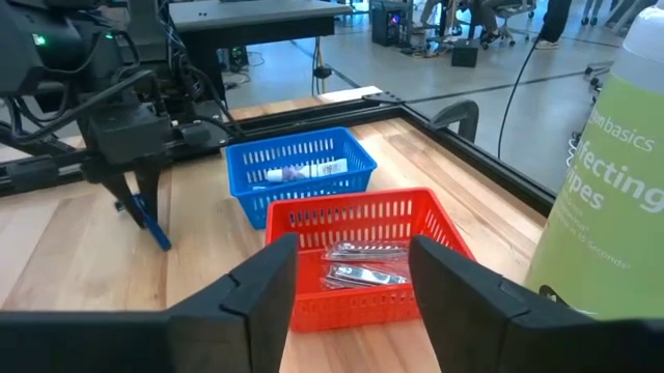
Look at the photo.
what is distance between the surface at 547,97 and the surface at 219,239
3428 millimetres.
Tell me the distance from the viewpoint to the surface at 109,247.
355 millimetres.
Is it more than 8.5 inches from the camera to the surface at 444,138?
Yes.
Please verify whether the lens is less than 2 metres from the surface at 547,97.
No.
